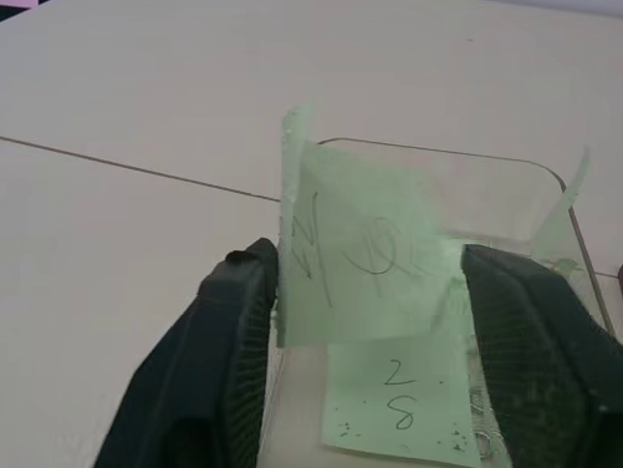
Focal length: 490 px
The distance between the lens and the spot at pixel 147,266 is 8.8 inches.
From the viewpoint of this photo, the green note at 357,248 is 4.7 inches away.
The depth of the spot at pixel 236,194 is 10.2 inches.
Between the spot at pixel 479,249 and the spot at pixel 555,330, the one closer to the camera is the spot at pixel 555,330.
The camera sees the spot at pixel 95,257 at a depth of 9.0 inches.
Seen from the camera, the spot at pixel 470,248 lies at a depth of 4.2 inches.
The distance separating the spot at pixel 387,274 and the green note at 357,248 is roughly 0.5 inches.
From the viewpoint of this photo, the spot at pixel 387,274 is 5.0 inches away.
